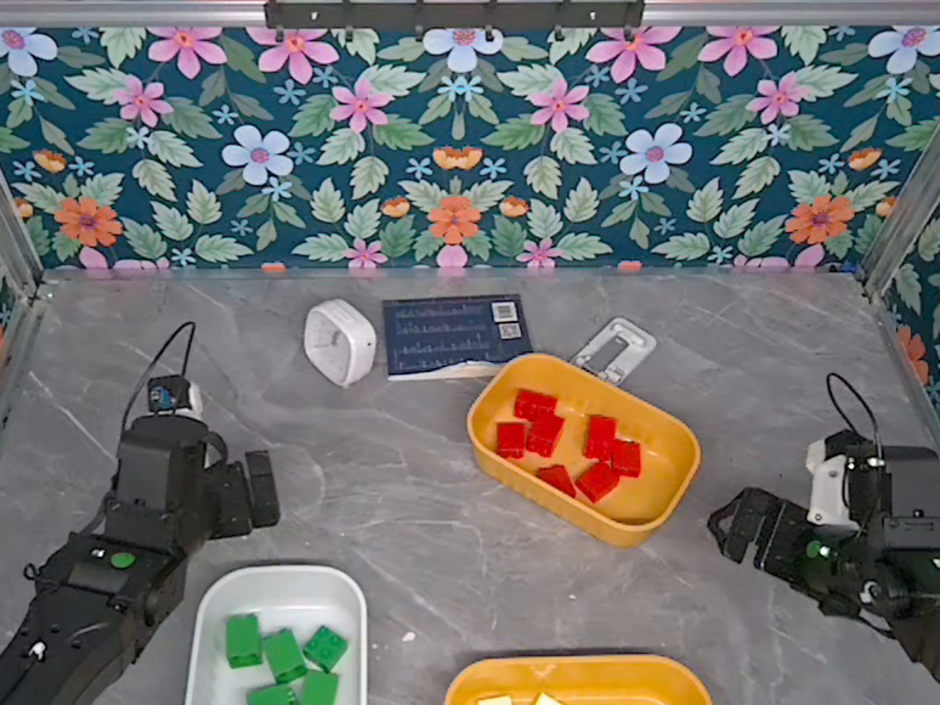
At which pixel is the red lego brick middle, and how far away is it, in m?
(600, 432), 1.035 m
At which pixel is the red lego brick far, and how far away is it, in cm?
(538, 411), 105.2 cm
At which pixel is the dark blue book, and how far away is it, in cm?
(424, 338), 113.9 cm
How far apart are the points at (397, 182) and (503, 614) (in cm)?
55.5
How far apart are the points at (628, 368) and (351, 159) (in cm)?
43.4
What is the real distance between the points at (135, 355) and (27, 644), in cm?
63.6
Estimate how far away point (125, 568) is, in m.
0.598
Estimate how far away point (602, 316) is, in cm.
117.3
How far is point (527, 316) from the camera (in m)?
1.170
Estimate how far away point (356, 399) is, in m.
1.088
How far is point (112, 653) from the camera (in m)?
0.560
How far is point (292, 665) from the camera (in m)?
0.859
